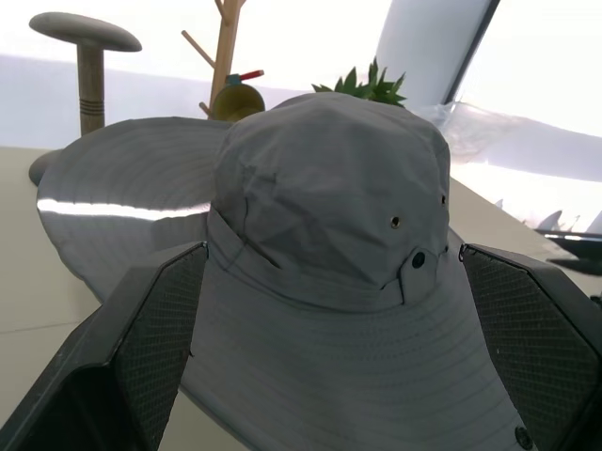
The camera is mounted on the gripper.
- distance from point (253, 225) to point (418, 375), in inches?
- About 3.9 inches.
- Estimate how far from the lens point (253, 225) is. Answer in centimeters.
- About 17.4 centimeters.
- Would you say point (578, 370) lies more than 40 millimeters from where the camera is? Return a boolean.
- True
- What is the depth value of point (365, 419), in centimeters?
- About 13.8 centimeters.
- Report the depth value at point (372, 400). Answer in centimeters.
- About 14.8 centimeters.
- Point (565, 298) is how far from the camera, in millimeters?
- About 69 millimeters.
